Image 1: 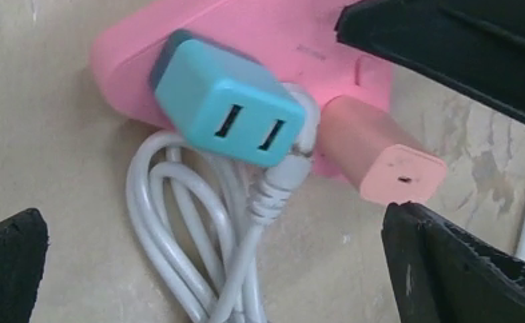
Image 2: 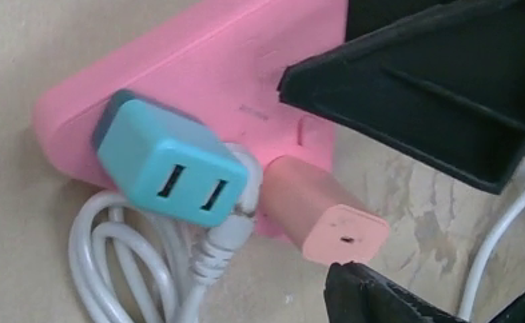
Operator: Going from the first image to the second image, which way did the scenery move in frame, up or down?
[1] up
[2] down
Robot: [2]
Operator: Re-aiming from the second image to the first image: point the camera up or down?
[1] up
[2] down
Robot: [2]
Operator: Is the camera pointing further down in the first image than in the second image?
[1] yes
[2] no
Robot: [1]
